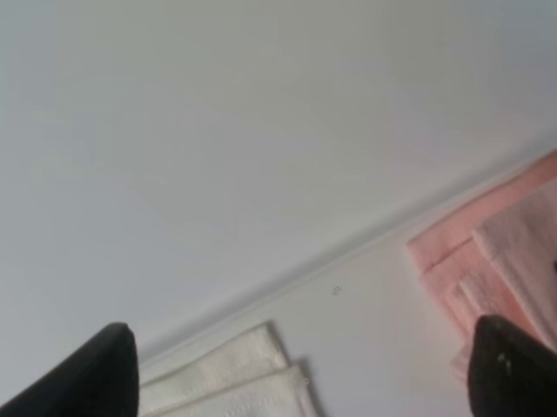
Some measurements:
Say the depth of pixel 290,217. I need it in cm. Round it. ~27 cm.
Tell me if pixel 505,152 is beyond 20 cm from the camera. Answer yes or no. Yes.
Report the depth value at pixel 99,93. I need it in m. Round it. ~0.27 m.
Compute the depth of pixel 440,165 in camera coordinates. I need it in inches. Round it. ~10 in.
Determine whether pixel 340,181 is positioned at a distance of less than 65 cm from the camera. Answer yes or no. Yes.
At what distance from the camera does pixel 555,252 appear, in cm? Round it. ~26 cm.
